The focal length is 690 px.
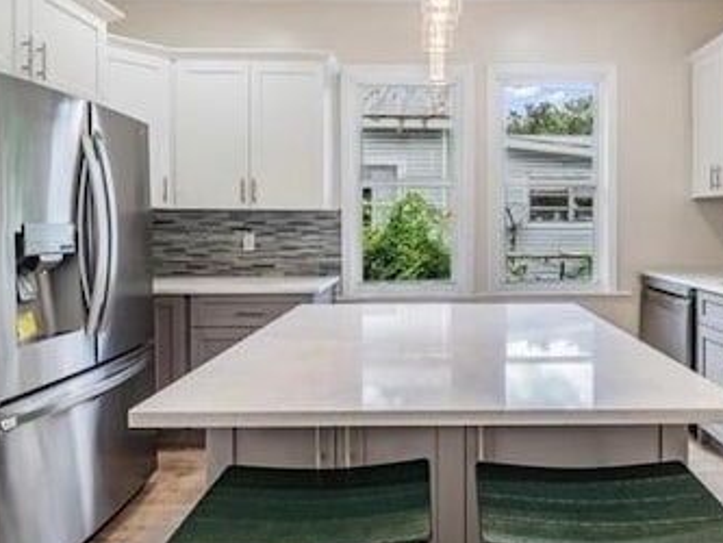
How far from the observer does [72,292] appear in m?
2.54

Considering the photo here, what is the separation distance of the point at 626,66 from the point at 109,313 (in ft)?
10.8

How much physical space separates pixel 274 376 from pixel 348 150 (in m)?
3.00

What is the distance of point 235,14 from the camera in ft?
14.2

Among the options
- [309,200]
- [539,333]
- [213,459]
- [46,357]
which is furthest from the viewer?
[309,200]

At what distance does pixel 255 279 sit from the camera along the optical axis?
426 cm

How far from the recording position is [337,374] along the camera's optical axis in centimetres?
154

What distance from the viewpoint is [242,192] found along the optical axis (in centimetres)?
405

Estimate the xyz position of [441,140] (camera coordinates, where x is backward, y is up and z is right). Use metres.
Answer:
(-4.38, 0.85, 0.52)

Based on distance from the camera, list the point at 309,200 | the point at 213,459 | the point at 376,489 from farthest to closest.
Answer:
the point at 309,200
the point at 213,459
the point at 376,489

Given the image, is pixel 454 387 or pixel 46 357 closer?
pixel 454 387

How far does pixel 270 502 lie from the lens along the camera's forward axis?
4.19 feet

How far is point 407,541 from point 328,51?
3631 millimetres

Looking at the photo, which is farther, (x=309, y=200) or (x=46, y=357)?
(x=309, y=200)

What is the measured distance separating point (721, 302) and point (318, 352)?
2254 millimetres

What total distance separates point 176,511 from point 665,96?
3.57 m

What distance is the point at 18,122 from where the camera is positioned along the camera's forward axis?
2.23 meters

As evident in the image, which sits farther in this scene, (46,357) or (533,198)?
(533,198)

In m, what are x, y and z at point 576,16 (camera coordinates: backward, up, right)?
(-4.11, 1.60, 1.35)

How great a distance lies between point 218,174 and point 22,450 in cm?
209

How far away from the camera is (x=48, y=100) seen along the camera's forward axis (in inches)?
93.3

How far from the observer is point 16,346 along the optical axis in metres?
2.25

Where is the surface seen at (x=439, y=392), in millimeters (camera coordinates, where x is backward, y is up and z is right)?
(-1356, -236, 156)
